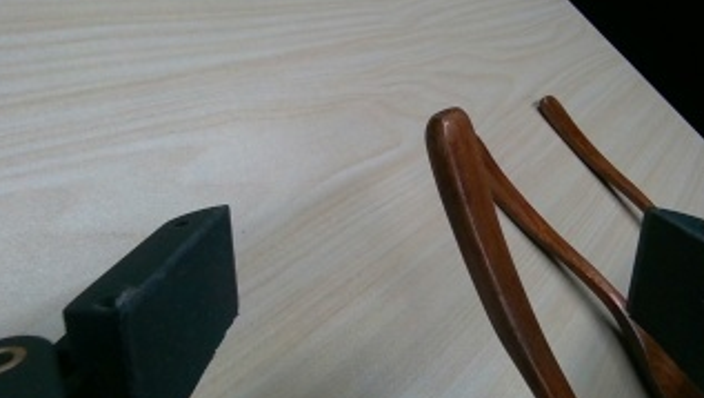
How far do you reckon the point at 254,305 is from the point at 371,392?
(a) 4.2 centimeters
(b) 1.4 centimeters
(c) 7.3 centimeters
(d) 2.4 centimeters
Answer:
a
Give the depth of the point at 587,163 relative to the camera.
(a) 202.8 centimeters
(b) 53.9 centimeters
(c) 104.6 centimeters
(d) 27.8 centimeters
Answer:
d
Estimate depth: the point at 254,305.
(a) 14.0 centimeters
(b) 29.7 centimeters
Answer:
a
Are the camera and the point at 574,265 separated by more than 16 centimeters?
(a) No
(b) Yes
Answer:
b
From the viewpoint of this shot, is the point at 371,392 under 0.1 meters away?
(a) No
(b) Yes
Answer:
a
